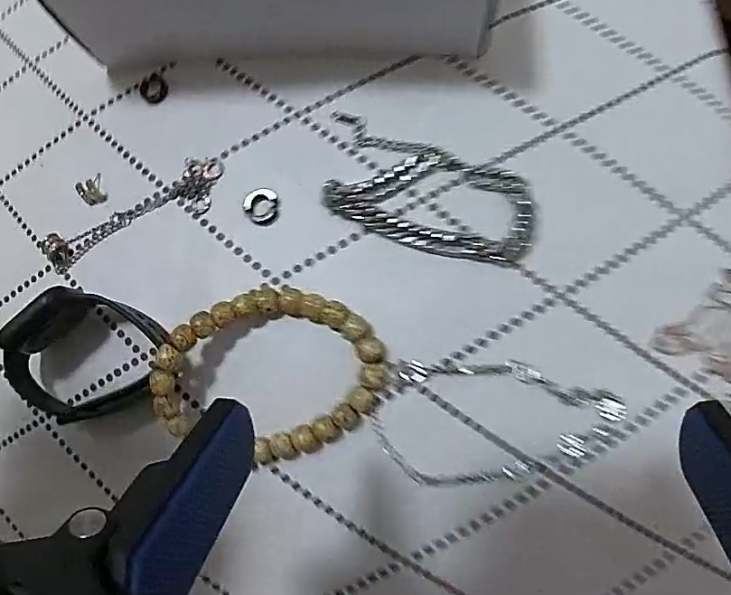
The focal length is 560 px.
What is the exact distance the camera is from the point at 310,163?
215 millimetres

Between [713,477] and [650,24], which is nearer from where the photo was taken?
[713,477]

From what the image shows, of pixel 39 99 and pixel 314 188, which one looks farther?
pixel 39 99

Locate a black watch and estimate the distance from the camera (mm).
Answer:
[73, 352], 215 mm

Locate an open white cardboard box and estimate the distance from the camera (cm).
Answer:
(290,8), 19.2 cm

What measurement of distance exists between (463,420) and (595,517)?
0.209 feet

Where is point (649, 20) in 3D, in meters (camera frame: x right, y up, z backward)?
(0.127, 0.128, -0.209)

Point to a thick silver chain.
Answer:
(435, 207)

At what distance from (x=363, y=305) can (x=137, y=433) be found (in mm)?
106

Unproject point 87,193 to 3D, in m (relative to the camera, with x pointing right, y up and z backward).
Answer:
(-0.126, 0.043, -0.224)

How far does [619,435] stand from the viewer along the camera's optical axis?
0.187 metres

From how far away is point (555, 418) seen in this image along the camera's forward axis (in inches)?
7.53

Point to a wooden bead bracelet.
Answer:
[272, 370]

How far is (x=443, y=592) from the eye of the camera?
0.187 meters

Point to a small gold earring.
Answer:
(91, 191)

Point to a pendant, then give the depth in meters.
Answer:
(136,207), 0.221 meters

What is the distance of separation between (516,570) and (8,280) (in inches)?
9.80

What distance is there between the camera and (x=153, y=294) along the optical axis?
0.214 m

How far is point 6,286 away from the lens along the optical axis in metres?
0.223

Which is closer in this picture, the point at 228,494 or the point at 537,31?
the point at 228,494

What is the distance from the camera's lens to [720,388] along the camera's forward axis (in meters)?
0.184

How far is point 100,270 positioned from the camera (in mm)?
218

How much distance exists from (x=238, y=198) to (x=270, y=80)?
5.3cm
